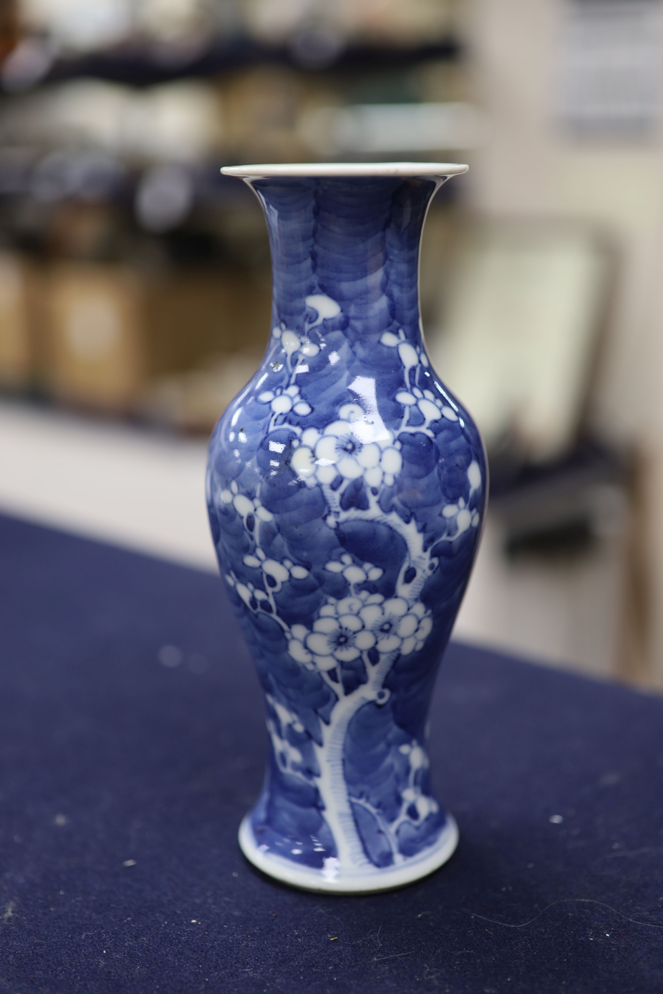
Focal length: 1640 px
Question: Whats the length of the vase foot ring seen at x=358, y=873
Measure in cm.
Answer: 7 cm

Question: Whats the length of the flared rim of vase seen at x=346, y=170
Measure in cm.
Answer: 8 cm

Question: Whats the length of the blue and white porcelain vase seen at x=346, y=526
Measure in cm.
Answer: 25 cm

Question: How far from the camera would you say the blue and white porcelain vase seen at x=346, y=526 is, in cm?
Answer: 55 cm

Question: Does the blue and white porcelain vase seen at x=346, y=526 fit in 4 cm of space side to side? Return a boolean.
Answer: False

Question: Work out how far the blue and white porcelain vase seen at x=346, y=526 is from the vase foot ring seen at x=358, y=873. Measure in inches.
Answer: 5 in

